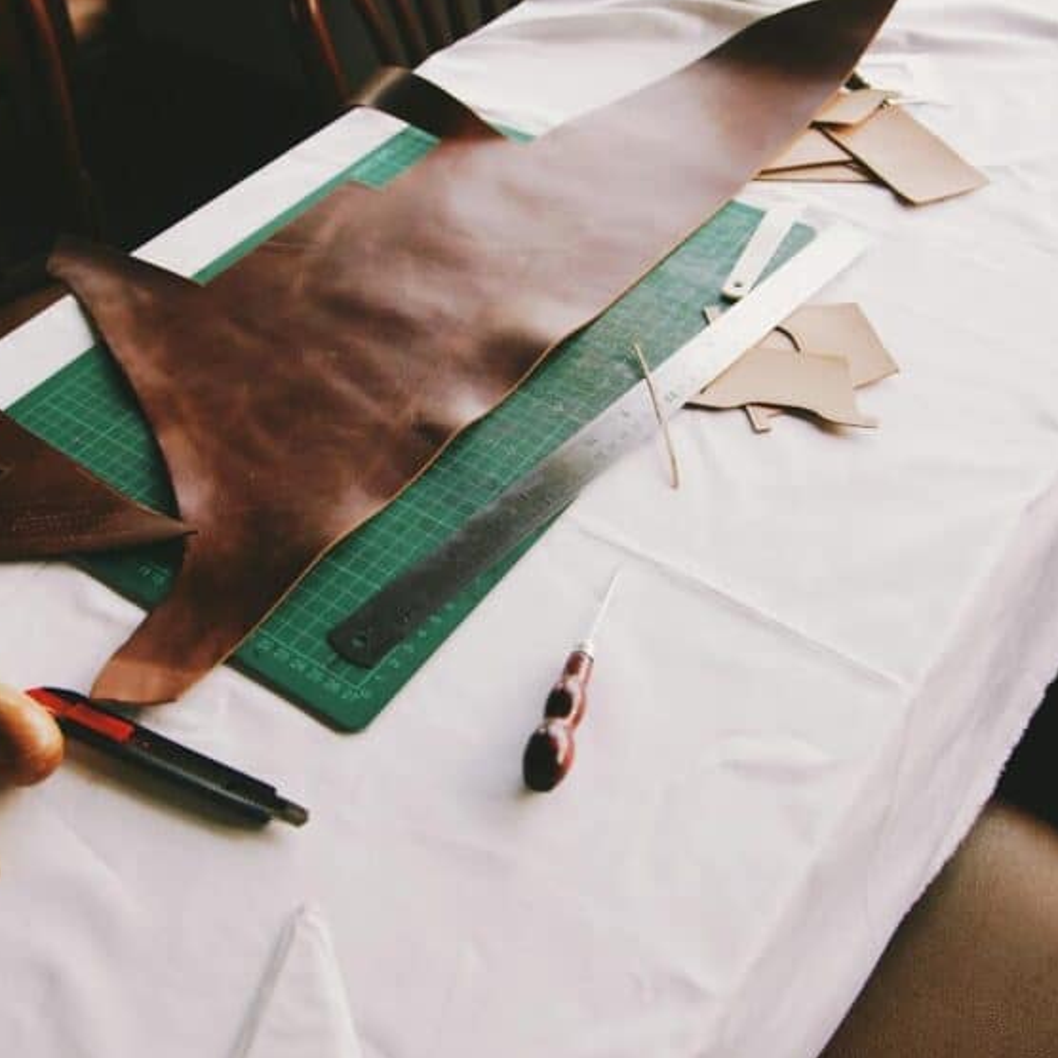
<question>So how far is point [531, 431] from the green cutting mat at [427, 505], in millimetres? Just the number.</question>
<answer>84</answer>
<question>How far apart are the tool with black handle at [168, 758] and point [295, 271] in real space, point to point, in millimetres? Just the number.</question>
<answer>384</answer>
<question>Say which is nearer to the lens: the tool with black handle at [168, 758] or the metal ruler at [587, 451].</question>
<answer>tool with black handle</answer>
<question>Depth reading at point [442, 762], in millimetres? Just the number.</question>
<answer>776</answer>
